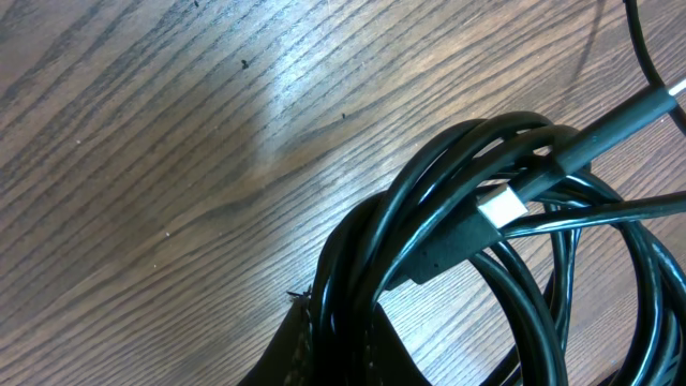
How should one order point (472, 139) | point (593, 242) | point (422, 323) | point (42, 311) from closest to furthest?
1. point (472, 139)
2. point (42, 311)
3. point (422, 323)
4. point (593, 242)

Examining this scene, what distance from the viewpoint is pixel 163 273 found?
0.19 meters

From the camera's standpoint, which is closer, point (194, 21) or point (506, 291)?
point (506, 291)

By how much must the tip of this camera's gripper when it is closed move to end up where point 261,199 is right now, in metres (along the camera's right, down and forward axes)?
(-0.044, -0.030, 0.095)

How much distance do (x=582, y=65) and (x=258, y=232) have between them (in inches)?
8.99

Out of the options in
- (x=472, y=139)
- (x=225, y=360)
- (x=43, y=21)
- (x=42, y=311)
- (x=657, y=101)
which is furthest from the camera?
(x=225, y=360)

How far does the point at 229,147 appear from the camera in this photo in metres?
0.18

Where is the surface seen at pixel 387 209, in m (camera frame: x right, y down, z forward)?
(0.011, 0.004, 0.085)

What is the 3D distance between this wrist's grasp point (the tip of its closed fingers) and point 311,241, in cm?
11.3

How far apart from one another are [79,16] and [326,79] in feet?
0.36

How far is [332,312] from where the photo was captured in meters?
0.09

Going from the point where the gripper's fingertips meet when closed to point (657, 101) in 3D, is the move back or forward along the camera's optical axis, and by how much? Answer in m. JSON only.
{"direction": "back", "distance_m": 0.028}

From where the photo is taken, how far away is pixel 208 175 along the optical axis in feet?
0.58

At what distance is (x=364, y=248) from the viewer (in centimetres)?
8.6

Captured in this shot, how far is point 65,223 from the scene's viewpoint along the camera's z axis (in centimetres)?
16.6

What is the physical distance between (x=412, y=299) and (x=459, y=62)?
156mm

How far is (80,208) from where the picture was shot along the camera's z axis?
0.17 meters

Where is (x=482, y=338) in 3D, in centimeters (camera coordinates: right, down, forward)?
(11.0, 11.5, 27.5)

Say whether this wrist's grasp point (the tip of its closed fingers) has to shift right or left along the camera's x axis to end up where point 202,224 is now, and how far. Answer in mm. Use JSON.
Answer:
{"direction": "left", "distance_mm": 75}

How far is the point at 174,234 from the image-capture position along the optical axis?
182 millimetres

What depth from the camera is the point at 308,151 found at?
189 millimetres

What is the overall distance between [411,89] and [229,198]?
116 millimetres

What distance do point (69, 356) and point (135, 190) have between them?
0.334 feet

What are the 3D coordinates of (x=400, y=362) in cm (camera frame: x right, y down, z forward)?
(1.0, 3.0, 6.1)

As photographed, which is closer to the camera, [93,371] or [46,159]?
[46,159]

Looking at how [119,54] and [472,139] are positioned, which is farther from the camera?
[119,54]

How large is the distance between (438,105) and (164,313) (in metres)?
0.20
